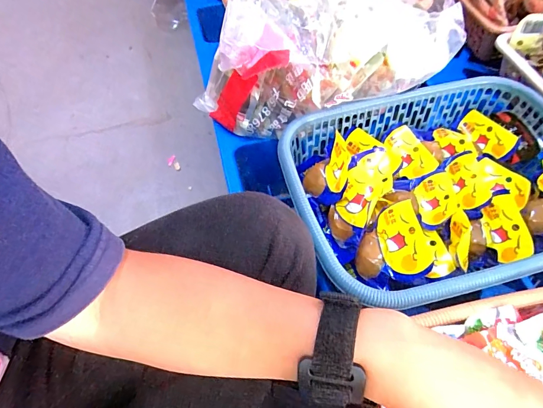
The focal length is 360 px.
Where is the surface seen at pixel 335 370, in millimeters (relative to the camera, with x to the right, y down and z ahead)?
(34, 89, 188)

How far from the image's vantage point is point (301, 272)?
28.2 cm

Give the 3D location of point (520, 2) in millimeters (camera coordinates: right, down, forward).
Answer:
(413, -333, 599)

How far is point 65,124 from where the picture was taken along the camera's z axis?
73.5cm

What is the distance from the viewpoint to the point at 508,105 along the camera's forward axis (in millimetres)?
475

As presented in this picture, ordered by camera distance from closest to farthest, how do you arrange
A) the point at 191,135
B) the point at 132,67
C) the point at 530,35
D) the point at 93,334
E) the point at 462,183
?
the point at 93,334, the point at 462,183, the point at 530,35, the point at 191,135, the point at 132,67

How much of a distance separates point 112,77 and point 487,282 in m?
0.867

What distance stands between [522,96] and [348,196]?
287mm

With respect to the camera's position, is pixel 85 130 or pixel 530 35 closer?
pixel 530 35

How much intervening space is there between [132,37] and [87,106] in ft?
0.851

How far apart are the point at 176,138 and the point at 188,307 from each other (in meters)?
0.546

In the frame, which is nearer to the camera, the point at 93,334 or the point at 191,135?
the point at 93,334

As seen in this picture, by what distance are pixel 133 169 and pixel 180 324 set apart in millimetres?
517

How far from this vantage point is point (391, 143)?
47.0 centimetres

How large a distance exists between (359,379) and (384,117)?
35.9 cm

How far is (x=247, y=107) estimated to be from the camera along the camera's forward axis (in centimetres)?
48.9

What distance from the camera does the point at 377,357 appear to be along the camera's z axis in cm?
18.6

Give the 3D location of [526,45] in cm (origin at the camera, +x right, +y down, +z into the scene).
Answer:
(36.8, -23.0, 52.2)

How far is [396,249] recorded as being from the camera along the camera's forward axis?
0.352 metres

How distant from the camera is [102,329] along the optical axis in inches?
8.94

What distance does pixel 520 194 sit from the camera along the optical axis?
1.307 ft

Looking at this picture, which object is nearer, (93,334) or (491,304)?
(93,334)

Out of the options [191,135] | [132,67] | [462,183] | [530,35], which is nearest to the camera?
[462,183]
